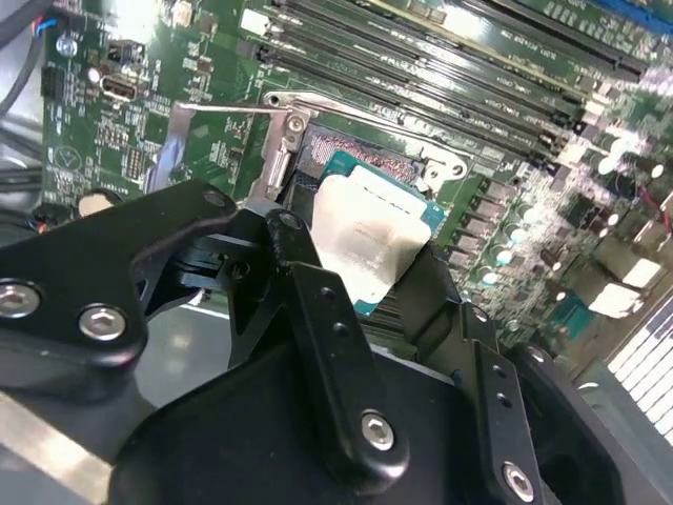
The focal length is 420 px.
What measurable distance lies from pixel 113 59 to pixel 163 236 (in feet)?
0.43

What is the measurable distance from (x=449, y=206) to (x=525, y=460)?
0.16 m

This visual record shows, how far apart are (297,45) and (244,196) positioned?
7.5 centimetres

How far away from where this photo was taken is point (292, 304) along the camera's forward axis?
8.5 centimetres

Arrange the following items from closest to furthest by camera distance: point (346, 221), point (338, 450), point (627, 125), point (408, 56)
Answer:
point (338, 450) < point (346, 221) < point (408, 56) < point (627, 125)

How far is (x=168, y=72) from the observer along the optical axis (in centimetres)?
18.1

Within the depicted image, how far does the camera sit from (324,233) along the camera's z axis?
0.480 feet

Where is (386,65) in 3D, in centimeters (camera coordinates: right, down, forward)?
(2.2, -8.0, 18.1)

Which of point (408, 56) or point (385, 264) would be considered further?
point (408, 56)

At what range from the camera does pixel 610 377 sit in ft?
0.73

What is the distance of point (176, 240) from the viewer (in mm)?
90

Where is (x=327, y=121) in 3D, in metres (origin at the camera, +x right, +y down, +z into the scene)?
(-0.003, -0.059, 0.192)

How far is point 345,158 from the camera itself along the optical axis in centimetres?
13.8

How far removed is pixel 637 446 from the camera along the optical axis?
19.7cm

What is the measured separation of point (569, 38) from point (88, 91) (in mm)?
209

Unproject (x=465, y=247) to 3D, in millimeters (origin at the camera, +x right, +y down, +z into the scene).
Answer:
(70, -1, 224)

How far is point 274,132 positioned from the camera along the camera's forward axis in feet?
0.62

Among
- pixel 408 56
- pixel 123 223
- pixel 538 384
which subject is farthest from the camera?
pixel 408 56

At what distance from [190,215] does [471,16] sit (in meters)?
0.15

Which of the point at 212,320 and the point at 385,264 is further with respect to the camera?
the point at 212,320

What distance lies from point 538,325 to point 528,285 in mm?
34

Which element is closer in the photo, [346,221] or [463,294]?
[346,221]

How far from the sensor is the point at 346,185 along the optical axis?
139 millimetres
